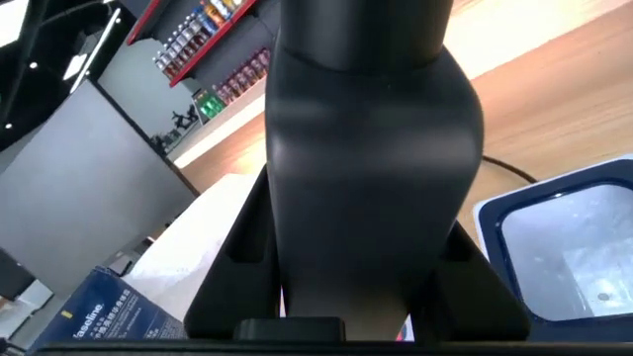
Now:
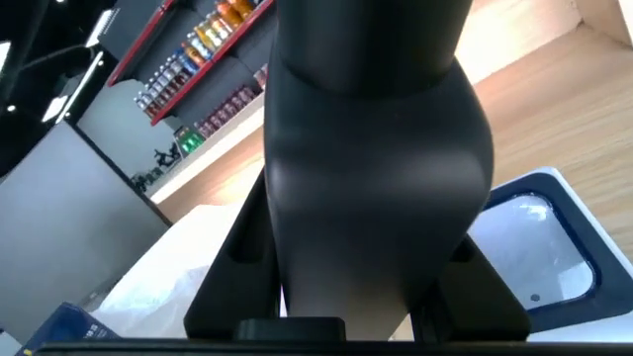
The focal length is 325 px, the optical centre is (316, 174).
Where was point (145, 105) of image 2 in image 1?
[164, 65]
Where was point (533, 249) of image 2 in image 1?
[614, 247]
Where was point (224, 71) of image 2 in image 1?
[243, 32]
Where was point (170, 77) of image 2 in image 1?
[189, 37]
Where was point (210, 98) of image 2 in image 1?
[229, 60]
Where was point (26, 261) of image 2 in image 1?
[56, 219]
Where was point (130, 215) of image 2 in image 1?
[153, 178]
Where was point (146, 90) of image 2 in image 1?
[165, 50]
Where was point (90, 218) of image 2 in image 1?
[115, 180]
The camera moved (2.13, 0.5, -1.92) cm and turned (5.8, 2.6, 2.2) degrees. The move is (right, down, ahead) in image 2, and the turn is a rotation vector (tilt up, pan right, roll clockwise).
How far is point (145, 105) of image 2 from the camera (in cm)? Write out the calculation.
Match in image 1: (164, 65)
Lens distortion: small
With the camera's turn undone = (164, 65) rotated by (-5.8, -2.6, -2.2) degrees = (147, 105)
Disparity in x = 147 − 145 = 2 px, too small to triangulate
Estimated depth ≈ 264.7 cm
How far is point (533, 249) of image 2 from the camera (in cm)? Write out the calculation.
Match in image 1: (614, 247)
Lens distortion: small
With the camera's turn undone = (614, 247) rotated by (-5.8, -2.6, -2.2) degrees = (598, 268)
Disparity in x = 598 − 533 = 65 px
Pixels from centre = 598 − 316 = 282 px
Depth = (focal length × move right − pixels from centre × move ahead) ÷ disparity = (325 × 2.13 − 282 × (-1.92)) ÷ 65 = (692.25 − (-541.44)) ÷ 65 = 1233.69 ÷ 65 = 19.0 cm
